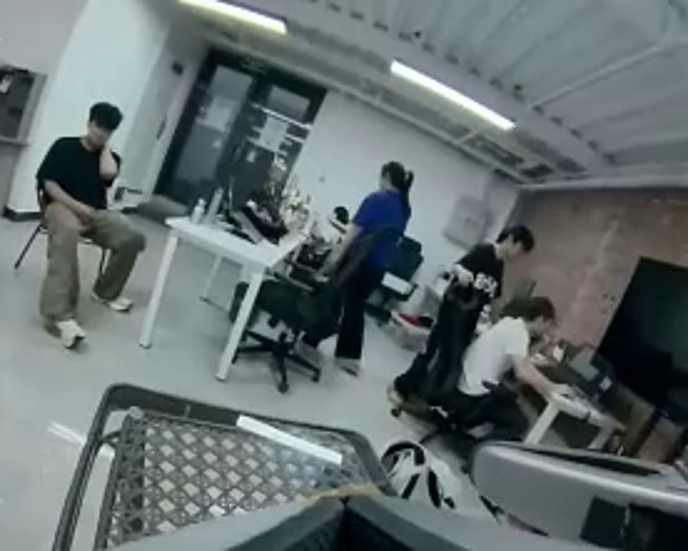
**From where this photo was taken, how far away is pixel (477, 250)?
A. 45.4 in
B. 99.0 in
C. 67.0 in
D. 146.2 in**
B

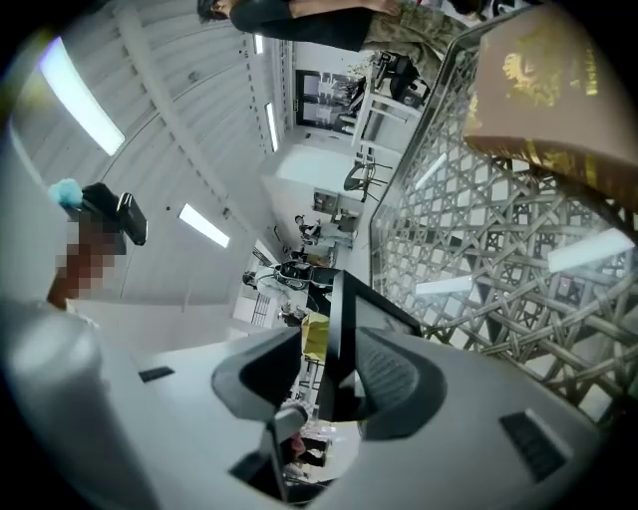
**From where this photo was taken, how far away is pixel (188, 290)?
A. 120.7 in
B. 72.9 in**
B

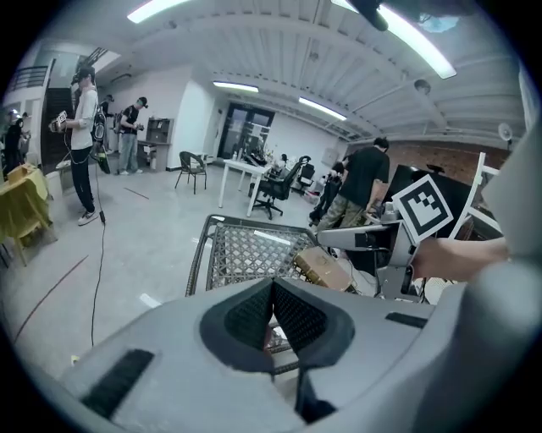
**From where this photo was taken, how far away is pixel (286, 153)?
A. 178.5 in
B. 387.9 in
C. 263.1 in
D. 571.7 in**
A

